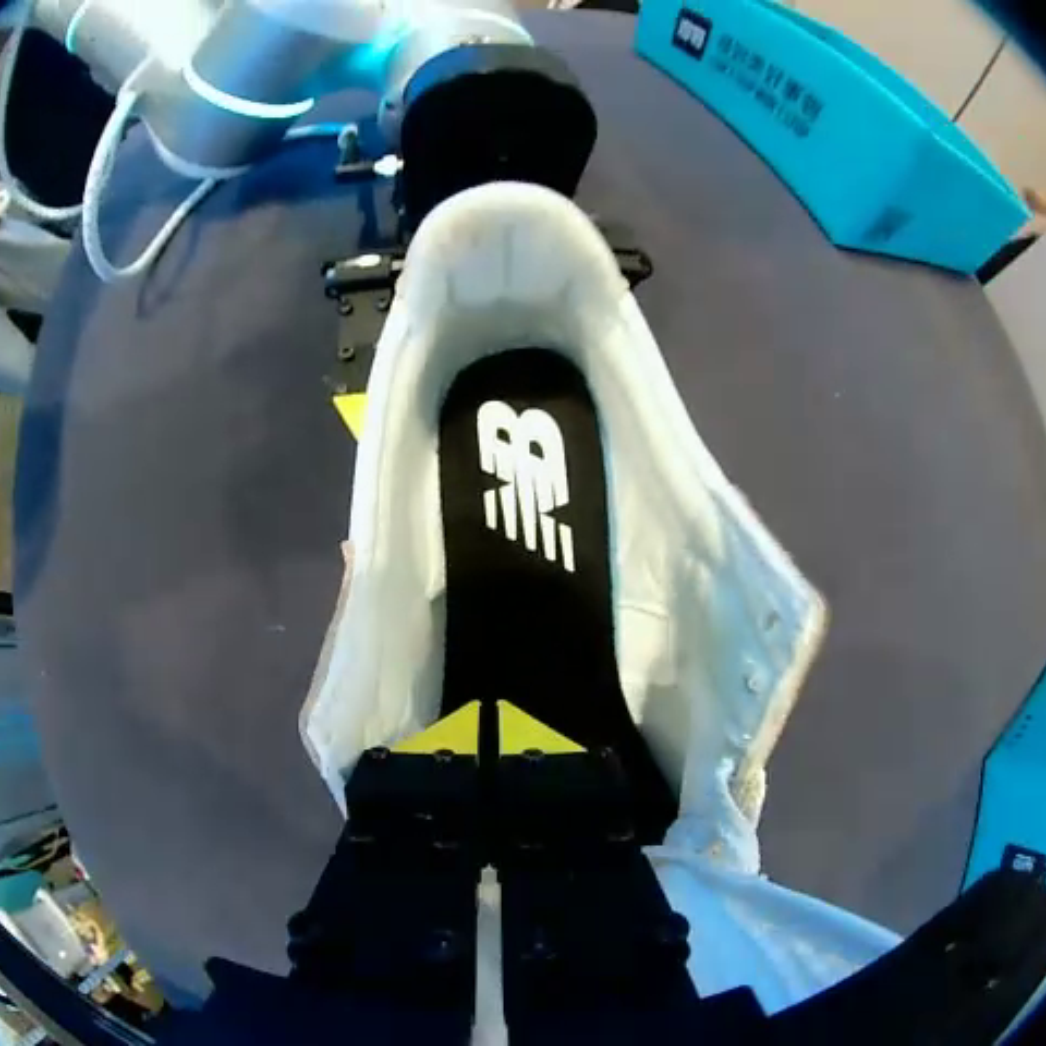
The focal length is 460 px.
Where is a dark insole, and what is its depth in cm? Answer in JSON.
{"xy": [530, 615], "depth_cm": 14.8}
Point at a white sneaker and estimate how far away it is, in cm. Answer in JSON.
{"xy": [554, 554], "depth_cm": 14.9}
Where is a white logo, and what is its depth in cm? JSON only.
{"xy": [519, 445], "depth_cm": 15.4}
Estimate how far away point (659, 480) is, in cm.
11.7
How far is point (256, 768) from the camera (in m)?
0.172
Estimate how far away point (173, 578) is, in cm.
18.7
